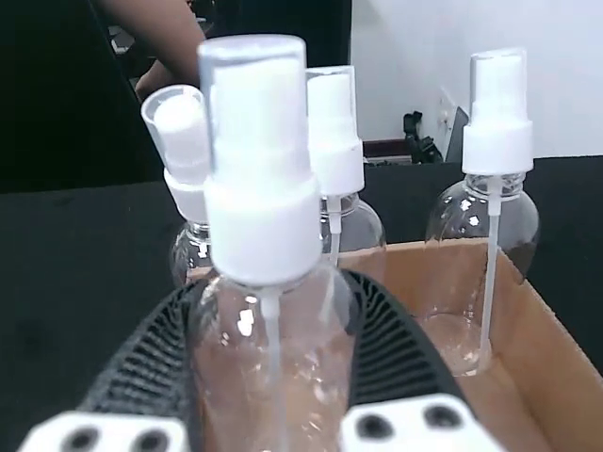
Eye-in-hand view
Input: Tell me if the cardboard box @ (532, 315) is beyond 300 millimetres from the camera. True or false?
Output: false
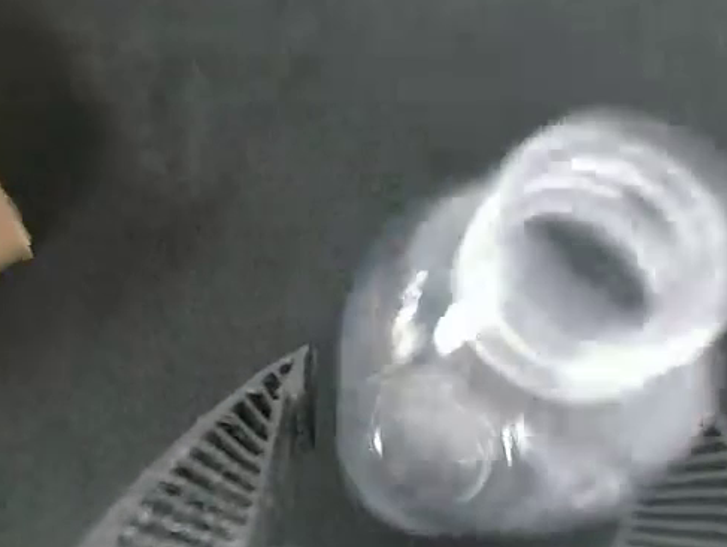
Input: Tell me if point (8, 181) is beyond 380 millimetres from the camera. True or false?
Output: false
